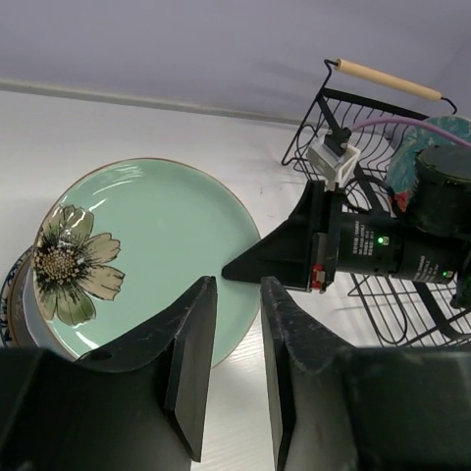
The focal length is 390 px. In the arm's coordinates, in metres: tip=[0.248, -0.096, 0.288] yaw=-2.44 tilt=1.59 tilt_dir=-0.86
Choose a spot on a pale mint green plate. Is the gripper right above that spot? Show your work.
Pale mint green plate: at (145, 226)
Where the gripper would land: (125, 440)
Gap right in the image ≈ -0.032 m (as if seen from straight overhead; perspective puts the point's pixel right of the landing spot)
Gap up in the image ≈ 0.156 m
Image right, in the arm's axes = (cos(yaw), sin(yaw)) = (cos(-2.44), sin(-2.44)) = (-0.764, -0.645)
Image up, in the arm's axes = (-sin(yaw), cos(yaw)) = (0.645, -0.764)
Move = gap right × image right + gap up × image up = -0.032 × (-0.764, -0.645) + 0.156 × (0.645, -0.764) = (0.125, -0.099) m
Goal = tip + move = (0.248, -0.096) + (0.125, -0.099) = (0.373, -0.195) m
Distance to move = √(0.125² + (-0.099)²) = 0.159 m
Lined up (within 0.02 m)? 0.159 ≥ 0.02, so no
